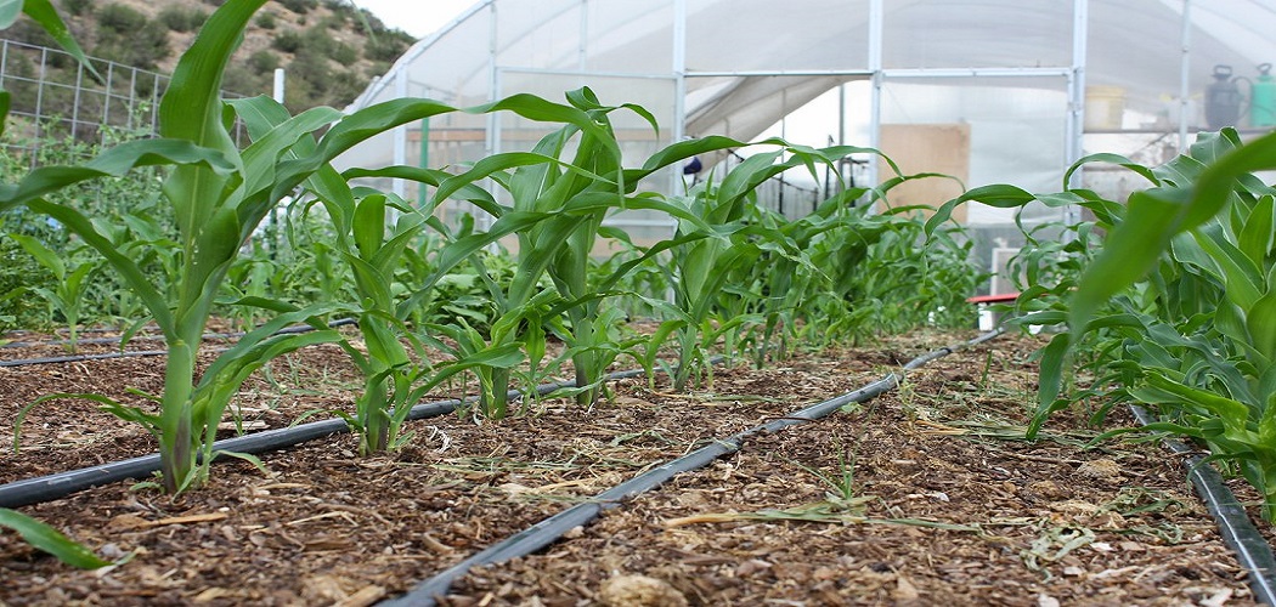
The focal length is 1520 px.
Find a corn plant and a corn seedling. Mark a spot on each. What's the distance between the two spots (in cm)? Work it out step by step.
Corn plant: at (555, 236), depth ~ 183.4 cm
Corn seedling: at (62, 284), depth ~ 250.6 cm
Difference across the image ~ 85.2 cm
Depth difference = 250.6 - 183.4 = 67.2 cm
Total distance = sqrt(difference across the image**2 + depth difference**2) = sqrt(85.2**2 + 67.2**2) = 108.5 cm
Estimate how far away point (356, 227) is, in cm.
172.4
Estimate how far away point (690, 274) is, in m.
2.229
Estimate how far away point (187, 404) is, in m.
1.557
